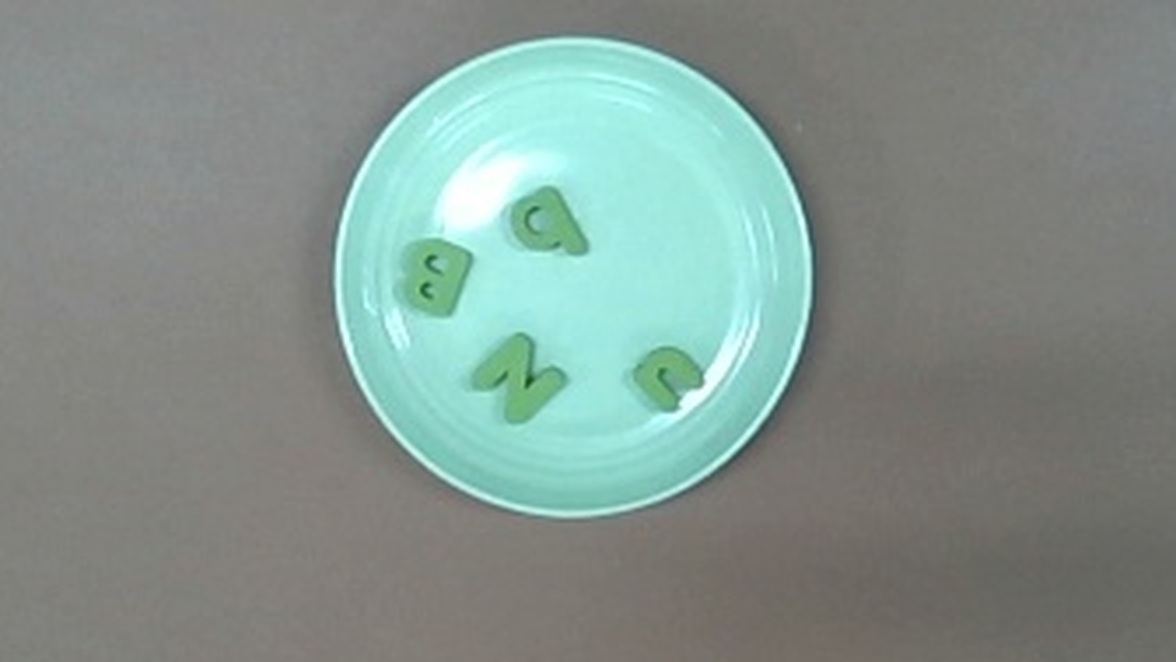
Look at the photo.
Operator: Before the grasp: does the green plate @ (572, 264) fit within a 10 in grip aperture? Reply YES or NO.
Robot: YES
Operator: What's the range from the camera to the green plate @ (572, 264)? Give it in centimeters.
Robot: 58.7 cm
